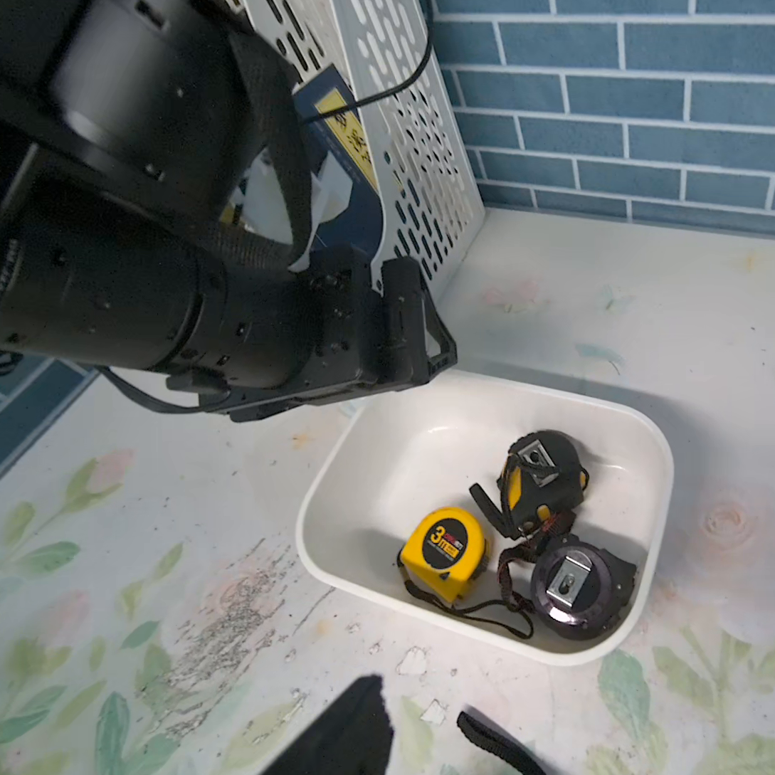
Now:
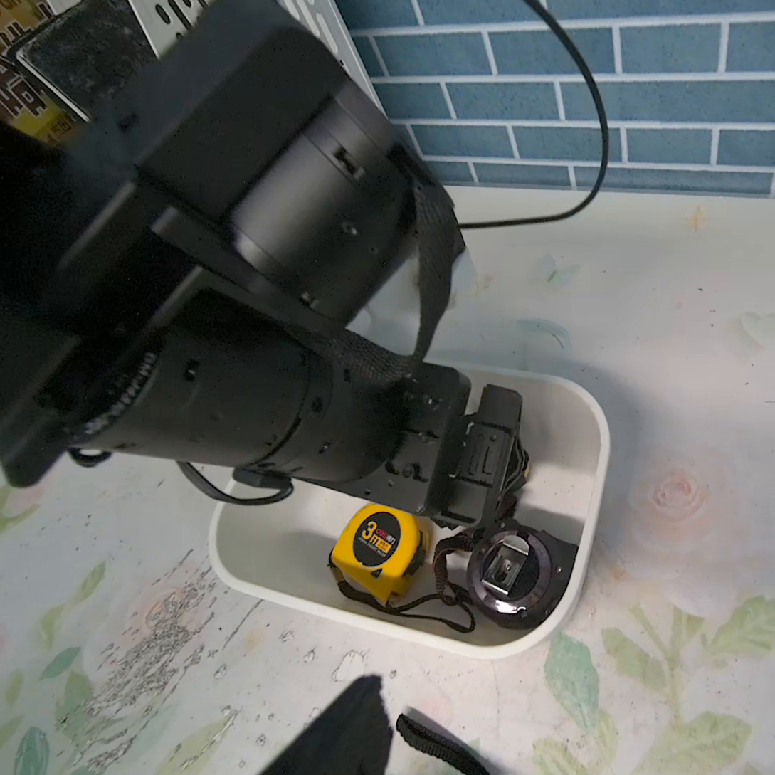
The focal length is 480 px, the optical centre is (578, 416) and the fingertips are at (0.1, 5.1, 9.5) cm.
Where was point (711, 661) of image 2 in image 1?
[757, 685]
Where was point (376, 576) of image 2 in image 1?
[443, 578]
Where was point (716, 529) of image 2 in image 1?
[764, 560]
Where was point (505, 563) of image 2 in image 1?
[568, 576]
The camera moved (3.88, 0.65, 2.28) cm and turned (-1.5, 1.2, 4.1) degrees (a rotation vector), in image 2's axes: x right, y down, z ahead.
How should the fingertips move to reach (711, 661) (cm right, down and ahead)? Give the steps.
Match in image 1: (757, 685)
Lens distortion: small
Corrected for the turn = (757, 685) rotated by (1.5, -1.2, -4.1) degrees = (761, 654)
Shift in x = 761 − 711 = 50 px
Pixels from centre = 761 − 578 = 183 px
Depth = (focal length × move right − pixels from centre × move ahead) / shift = (480 × 3.88 − 183 × 2.28) / 50 = (1862.4 − 417.24) / 50 = 1445.16 / 50 = 28.9 cm
Right of the camera ≈ 7.9 cm
Down from the camera ≈ 13.7 cm
From the fingertips = (right, down, depth) − fingertips = (7.9, 13.7, 28.9) − (0.1, 5.1, 9.5) = (7.8, 8.6, 19.4) cm
Between the fingers? no
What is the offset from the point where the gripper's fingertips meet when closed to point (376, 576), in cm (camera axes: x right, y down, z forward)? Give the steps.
Match in image 1: (443, 578)
Lens distortion: small
Corrected for the turn = (443, 578) rotated by (1.5, -1.2, -4.1) degrees = (445, 575)
Shift in x = 445 − 376 = 69 px
Pixels from centre = 445 − 578 = -133 px
Depth = (focal length × move right − pixels from centre × move ahead) / shift = (480 × 3.88 − (-133) × 2.28) / 69 = (1862.4 − (-303.24)) / 69 = 2165.64 / 69 = 31.4 cm
Right of the camera ≈ -13.2 cm
Down from the camera ≈ 9.7 cm
From the fingertips = (right, down, depth) − fingertips = (-13.2, 9.7, 31.4) − (0.1, 5.1, 9.5) = (-13.3, 4.6, 21.9) cm
Between the fingers? no
